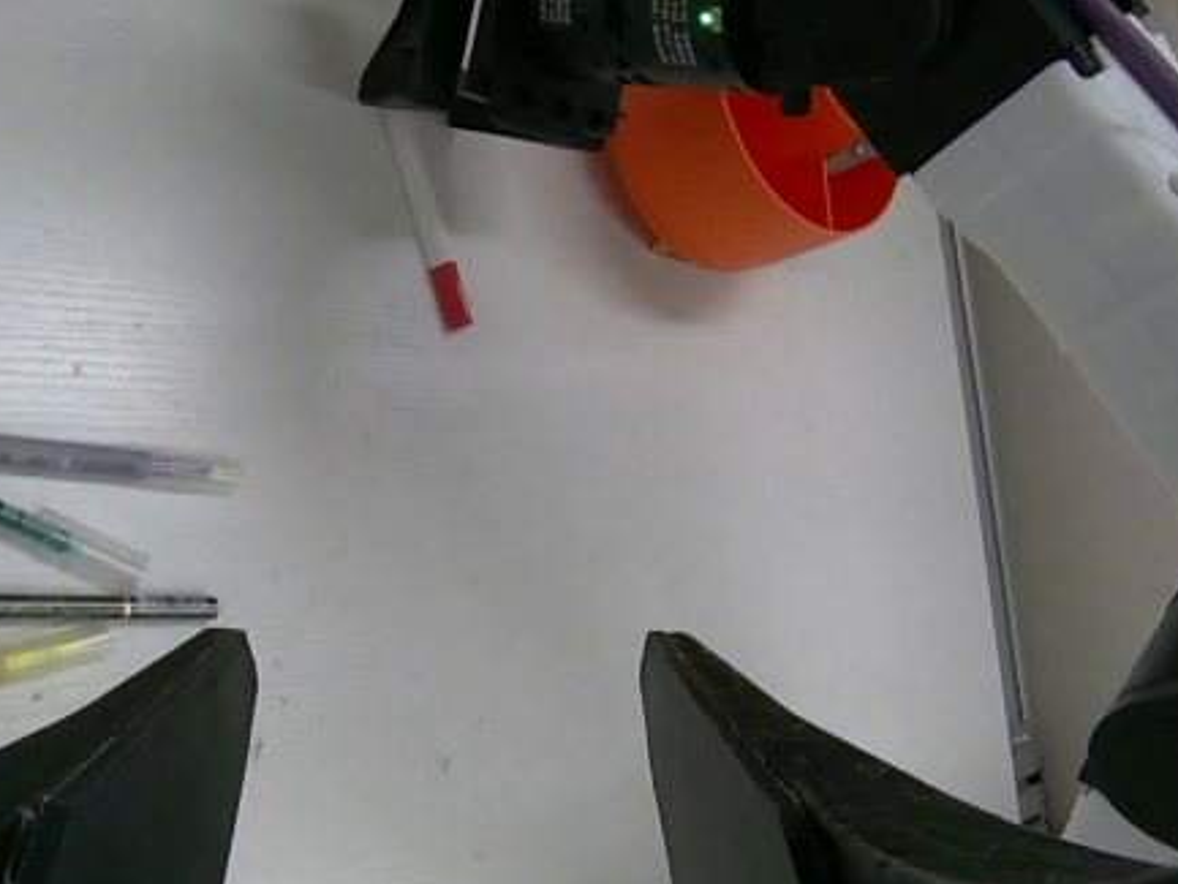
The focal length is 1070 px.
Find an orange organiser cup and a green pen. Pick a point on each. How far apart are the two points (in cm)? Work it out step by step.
Orange organiser cup: pixel (730, 180), depth ≈ 50.7 cm
Green pen: pixel (47, 534), depth ≈ 38.3 cm
Difference in the image plane ≈ 32.3 cm
Depth difference = 50.7 − 38.3 = 12.4 cm
Straight-line distance = √(difference in the image plane² + depth difference²) = √(32.3² + 12.4²) = 34.6 cm
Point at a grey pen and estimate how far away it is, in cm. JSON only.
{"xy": [161, 607], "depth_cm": 40.5}
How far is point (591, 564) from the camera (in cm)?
53.7
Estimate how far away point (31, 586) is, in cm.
38.3
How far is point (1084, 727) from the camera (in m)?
0.772
